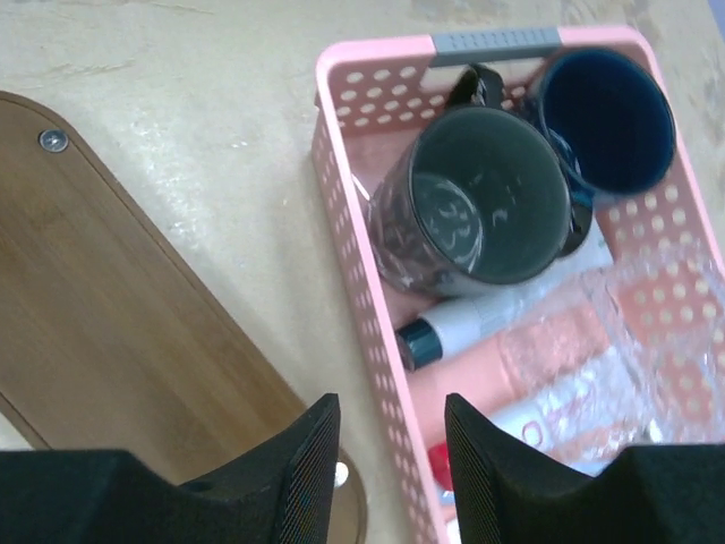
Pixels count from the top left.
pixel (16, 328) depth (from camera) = 23 cm
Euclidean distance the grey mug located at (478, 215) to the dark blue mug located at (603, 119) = 10 cm
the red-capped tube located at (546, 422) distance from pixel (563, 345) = 6 cm
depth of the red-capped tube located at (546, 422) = 28 cm
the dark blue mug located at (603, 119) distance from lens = 30 cm
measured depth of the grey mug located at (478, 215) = 30 cm
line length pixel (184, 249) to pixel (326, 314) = 9 cm
